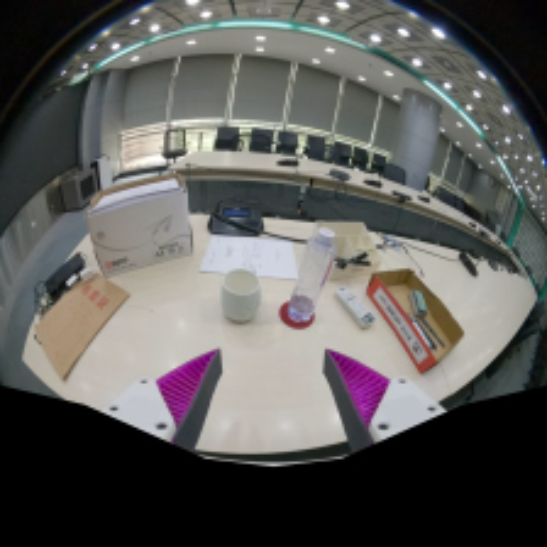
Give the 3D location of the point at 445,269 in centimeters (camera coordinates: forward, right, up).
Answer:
(87.2, 92.4, 1.4)

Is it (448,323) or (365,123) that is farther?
(365,123)

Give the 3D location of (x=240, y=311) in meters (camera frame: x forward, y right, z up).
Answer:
(0.452, -0.074, -0.084)

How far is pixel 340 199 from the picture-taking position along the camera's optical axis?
202.1 cm

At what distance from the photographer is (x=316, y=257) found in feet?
1.32

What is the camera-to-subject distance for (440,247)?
109.7 centimetres

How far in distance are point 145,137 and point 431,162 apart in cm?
648.2

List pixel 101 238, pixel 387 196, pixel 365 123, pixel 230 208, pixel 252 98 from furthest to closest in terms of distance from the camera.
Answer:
pixel 365 123
pixel 252 98
pixel 387 196
pixel 230 208
pixel 101 238

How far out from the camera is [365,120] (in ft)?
14.70

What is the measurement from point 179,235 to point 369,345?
612 mm

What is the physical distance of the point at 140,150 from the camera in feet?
12.05

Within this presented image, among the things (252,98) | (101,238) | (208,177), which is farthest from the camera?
(252,98)

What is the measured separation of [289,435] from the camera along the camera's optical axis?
0.30m

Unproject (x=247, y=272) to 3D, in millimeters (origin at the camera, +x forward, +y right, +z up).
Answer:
(482, -61, 0)

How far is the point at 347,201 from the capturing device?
2055 millimetres

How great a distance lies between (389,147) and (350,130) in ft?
5.24

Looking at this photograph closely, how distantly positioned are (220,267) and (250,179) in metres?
1.38

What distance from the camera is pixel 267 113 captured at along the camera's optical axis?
4027 millimetres

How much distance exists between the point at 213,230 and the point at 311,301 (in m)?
0.48

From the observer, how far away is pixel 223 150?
159.56 inches

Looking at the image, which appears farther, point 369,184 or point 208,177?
point 369,184

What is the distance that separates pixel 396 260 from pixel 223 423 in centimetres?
89.0

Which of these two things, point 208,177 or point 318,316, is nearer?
point 318,316
